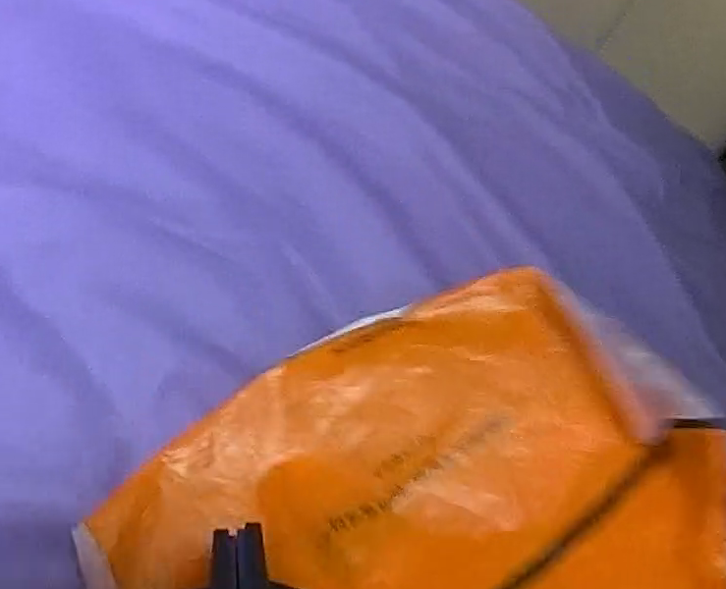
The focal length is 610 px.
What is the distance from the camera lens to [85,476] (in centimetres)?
12.3

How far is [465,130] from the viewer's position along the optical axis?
287 mm

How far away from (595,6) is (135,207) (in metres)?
0.538

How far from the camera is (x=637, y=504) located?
0.146m

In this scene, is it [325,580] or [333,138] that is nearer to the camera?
[325,580]

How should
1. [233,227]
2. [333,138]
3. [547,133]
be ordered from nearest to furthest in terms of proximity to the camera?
[233,227] < [333,138] < [547,133]

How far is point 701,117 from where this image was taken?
55.2 centimetres

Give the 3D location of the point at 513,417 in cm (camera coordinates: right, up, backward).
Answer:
(3.8, -2.9, -14.5)

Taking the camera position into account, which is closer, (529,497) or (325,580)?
(325,580)

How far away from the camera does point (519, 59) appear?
1.283 feet

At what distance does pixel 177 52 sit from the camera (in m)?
0.240

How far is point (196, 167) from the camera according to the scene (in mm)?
201

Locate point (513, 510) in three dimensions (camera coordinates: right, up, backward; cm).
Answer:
(3.7, -4.9, -13.3)

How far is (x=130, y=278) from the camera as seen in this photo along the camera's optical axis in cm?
16.4

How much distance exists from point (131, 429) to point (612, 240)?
0.807 ft

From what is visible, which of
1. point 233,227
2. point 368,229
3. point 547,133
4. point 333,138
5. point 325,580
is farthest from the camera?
point 547,133

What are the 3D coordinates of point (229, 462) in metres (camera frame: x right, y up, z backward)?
(-0.027, -0.035, -0.118)

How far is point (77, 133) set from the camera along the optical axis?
191 millimetres

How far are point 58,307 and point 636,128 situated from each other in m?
0.434

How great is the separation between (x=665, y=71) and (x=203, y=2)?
482 millimetres

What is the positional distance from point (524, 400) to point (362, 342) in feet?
0.145

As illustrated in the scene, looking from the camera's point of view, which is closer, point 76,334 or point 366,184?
point 76,334

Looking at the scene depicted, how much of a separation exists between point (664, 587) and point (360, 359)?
0.106 m
